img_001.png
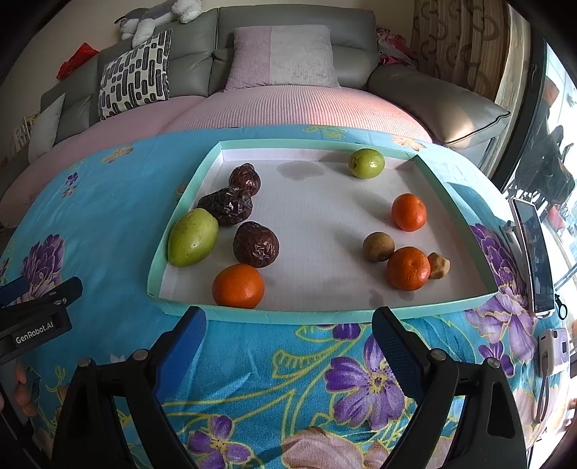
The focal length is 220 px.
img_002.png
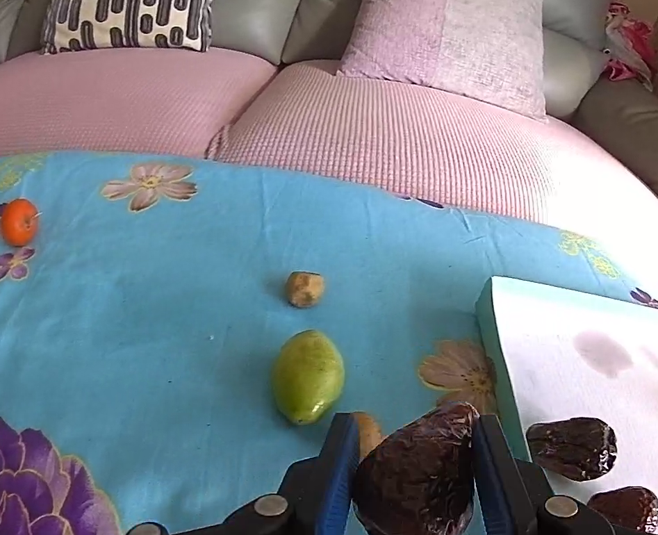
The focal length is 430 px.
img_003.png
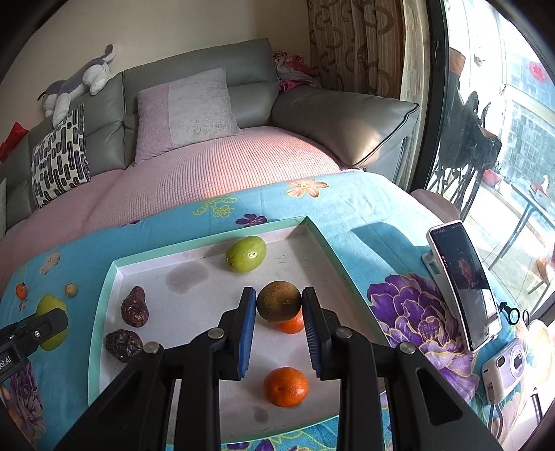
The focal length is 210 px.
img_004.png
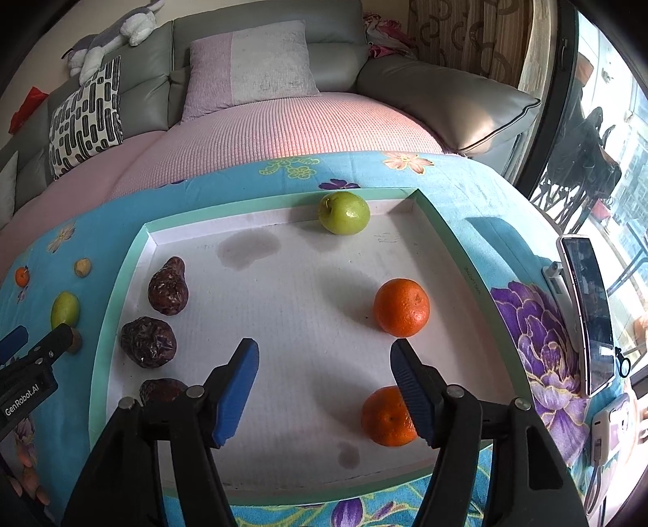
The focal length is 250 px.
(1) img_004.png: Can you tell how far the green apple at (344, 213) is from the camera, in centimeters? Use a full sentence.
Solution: Looking through the camera, the green apple at (344, 213) is about 19.6 centimetres away.
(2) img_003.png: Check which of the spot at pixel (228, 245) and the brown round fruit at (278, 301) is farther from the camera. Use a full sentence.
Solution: From the camera's viewpoint, the farther of the spot at pixel (228, 245) and the brown round fruit at (278, 301) is the spot at pixel (228, 245).
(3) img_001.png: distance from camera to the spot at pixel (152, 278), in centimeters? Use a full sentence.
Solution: The spot at pixel (152, 278) lies at roughly 13.9 centimetres from the camera.
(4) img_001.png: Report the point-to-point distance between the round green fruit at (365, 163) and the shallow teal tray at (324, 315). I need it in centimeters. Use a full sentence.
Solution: Measured point to point, the round green fruit at (365, 163) and the shallow teal tray at (324, 315) are 19.2 centimetres apart.
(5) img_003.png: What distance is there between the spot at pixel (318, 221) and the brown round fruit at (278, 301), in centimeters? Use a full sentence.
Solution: The vector from the spot at pixel (318, 221) to the brown round fruit at (278, 301) has a length of 22.1 centimetres.
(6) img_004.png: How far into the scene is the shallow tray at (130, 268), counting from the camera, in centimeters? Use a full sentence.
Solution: The distance between the lens and the shallow tray at (130, 268) is 18.0 centimetres.
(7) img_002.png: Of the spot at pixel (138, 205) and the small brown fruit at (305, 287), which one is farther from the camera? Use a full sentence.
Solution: When the small brown fruit at (305, 287) and the spot at pixel (138, 205) are compared by camera distance, the farther is the spot at pixel (138, 205).
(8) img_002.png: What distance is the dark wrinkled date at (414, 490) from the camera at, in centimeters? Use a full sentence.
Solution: Measured from the camera, the dark wrinkled date at (414, 490) is 8.7 centimetres away.
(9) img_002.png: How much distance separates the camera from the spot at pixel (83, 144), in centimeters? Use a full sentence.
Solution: The camera is separated from the spot at pixel (83, 144) by 43.0 centimetres.
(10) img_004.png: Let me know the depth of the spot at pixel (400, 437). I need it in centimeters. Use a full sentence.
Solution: The spot at pixel (400, 437) appears at a camera distance of 10.4 centimetres.
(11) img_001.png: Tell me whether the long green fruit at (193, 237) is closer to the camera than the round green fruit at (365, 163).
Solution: Yes.
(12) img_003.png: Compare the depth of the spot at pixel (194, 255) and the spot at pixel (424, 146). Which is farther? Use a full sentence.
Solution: Of the spot at pixel (194, 255) and the spot at pixel (424, 146), the more remote from the camera is the spot at pixel (424, 146).
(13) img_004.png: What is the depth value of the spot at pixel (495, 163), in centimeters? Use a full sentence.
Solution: From where the picture was taken, the spot at pixel (495, 163) is about 43.8 centimetres away.
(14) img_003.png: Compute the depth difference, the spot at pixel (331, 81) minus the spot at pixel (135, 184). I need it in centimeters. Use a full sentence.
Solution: Relative to the camera, the spot at pixel (331, 81) is deeper than the spot at pixel (135, 184) by 48.4 centimetres.
